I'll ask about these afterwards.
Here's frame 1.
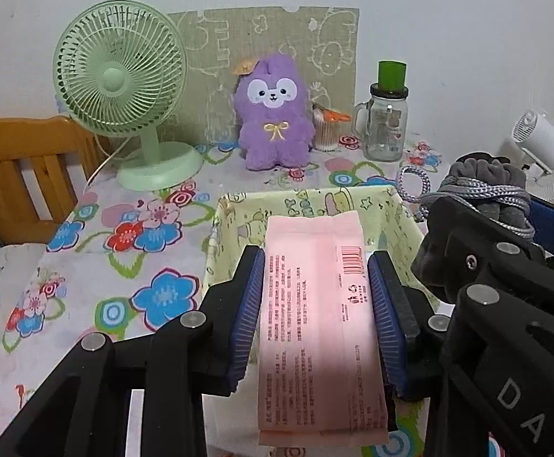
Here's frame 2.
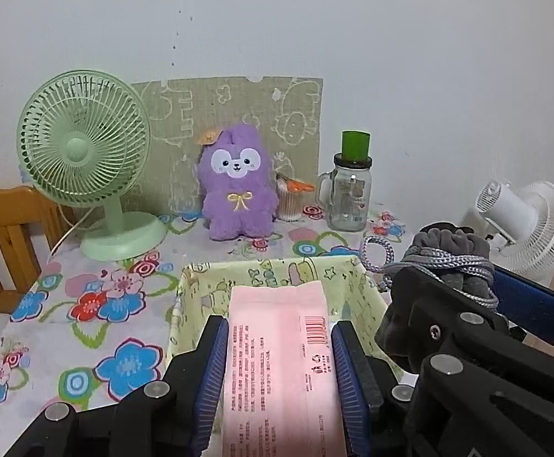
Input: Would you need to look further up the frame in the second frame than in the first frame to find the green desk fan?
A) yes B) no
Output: B
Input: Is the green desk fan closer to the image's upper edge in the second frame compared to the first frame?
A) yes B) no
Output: B
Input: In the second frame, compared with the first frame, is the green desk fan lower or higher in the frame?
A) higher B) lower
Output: B
